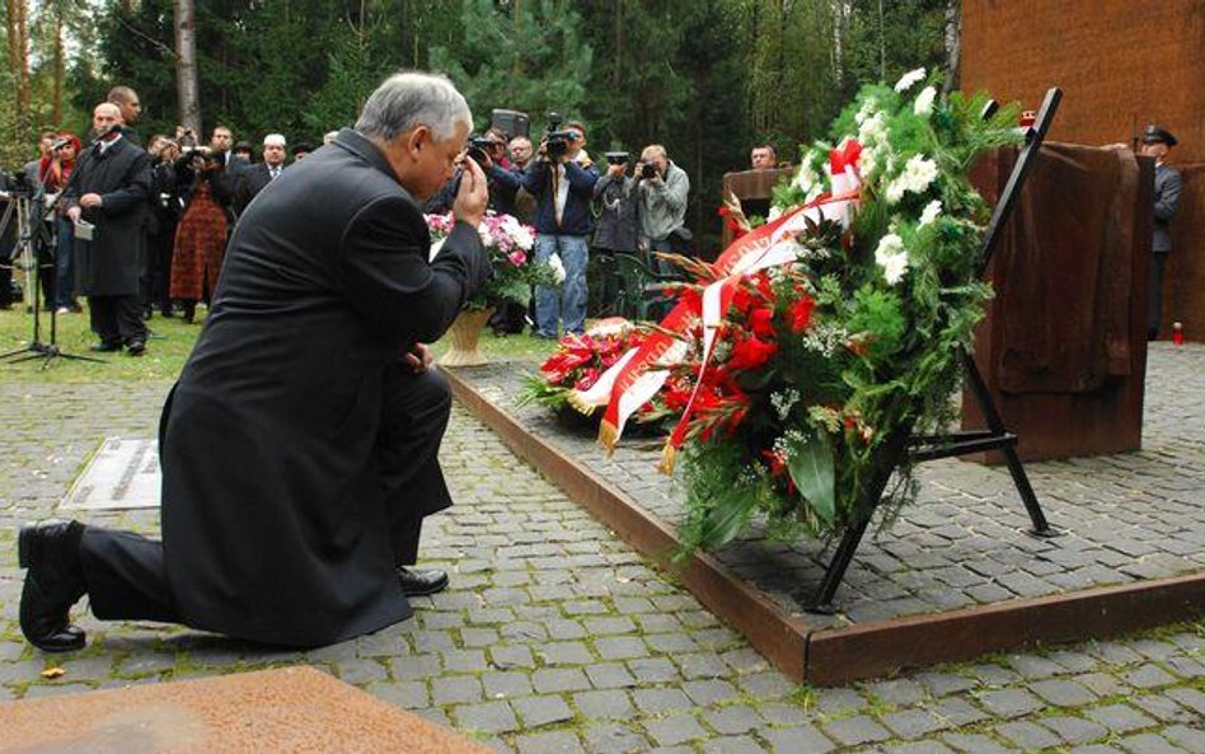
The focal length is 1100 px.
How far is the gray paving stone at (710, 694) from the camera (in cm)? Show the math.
Edge pixels: (684, 692), (734, 687)
Physical size ≈ 14.4 cm
Apparent size = √((734 - 684)² + (692 - 687)²) = 50 px
Depth = focal length · physical size / apparent size = 1100 · 14.4 / 50 = 316.8 cm
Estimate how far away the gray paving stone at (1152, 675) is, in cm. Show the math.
Edge pixels: (1124, 680), (1174, 673)
Physical size ≈ 14.9 cm
Apparent size = √((1174 - 1124)² + (680 - 673)²) = 50 px
Depth = focal length · physical size / apparent size = 1100 · 14.9 / 50 = 327.8 cm
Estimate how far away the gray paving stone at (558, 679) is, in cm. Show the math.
Edge pixels: (532, 681), (587, 678)
Physical size ≈ 16.1 cm
Apparent size = √((587 - 532)² + (681 - 678)²) = 55 px
Depth = focal length · physical size / apparent size = 1100 · 16.1 / 55 = 322.0 cm
